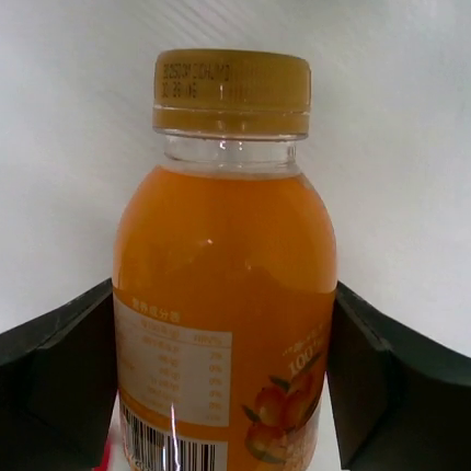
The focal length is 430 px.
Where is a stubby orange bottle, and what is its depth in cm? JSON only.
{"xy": [223, 268], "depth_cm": 9.9}
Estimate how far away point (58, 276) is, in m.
0.228
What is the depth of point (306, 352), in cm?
8.8
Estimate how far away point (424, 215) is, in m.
0.201
